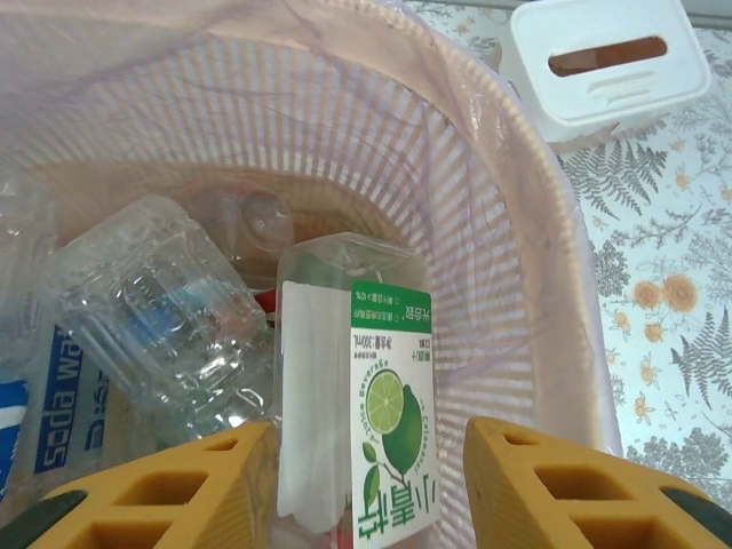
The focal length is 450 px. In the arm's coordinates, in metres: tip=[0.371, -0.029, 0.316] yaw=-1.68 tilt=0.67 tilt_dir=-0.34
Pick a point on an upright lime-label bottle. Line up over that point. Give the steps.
Upright lime-label bottle: pixel (389, 412)
Going straight down, the gripper lands at: (337, 412)
Gap right in the picture: about 0.020 m
Gap up in the picture: about -0.002 m
Picture right, in the arm's axes = (cos(yaw), sin(yaw)) = (cos(-1.68), sin(-1.68)) = (-0.109, -0.994)
Picture up, in the arm's axes = (-sin(yaw), cos(yaw)) = (0.994, -0.109)
Move = gap right * picture right + gap up * picture up = 0.020 * (-0.109, -0.994) + (-0.002) * (0.994, -0.109) = (-0.004, -0.020) m
Target = tip + move = (0.371, -0.029) + (-0.004, -0.020) = (0.367, -0.049) m
Length of the move = sqrt((-0.004)^2 + (-0.020)^2) = 0.02040 m
Lined up already (within 0.02 m)? 0.02040 >= 0.02, so no
